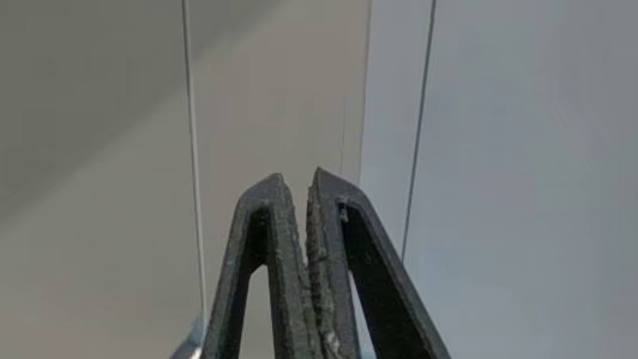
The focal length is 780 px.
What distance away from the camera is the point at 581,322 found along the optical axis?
947mm

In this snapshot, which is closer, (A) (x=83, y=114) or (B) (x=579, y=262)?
(A) (x=83, y=114)

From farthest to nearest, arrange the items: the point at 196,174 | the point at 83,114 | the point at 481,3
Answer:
the point at 481,3 > the point at 196,174 > the point at 83,114

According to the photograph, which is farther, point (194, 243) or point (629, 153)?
point (629, 153)

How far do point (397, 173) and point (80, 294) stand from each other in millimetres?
542

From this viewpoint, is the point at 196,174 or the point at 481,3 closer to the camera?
the point at 196,174

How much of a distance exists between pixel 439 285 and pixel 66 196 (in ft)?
2.166

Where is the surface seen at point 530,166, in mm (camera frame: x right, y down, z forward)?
(221, -12, 872)

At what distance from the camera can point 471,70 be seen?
841 mm

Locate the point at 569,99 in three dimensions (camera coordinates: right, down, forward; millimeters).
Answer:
(245, -79, 821)

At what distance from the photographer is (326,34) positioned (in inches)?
27.44

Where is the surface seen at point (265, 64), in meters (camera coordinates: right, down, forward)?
(-0.044, -0.087, 0.602)

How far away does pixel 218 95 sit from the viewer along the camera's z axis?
55.0cm

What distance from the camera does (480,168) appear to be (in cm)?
89.5

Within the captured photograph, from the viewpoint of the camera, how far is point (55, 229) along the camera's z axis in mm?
412

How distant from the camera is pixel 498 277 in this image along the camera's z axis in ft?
3.148

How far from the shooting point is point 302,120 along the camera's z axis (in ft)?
2.291

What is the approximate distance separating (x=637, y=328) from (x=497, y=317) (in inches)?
6.17

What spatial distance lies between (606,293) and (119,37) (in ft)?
2.239

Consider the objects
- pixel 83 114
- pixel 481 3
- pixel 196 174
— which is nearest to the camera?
pixel 83 114

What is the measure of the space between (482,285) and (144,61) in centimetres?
63.1

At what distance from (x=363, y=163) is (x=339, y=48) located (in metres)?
0.238

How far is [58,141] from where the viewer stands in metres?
0.397
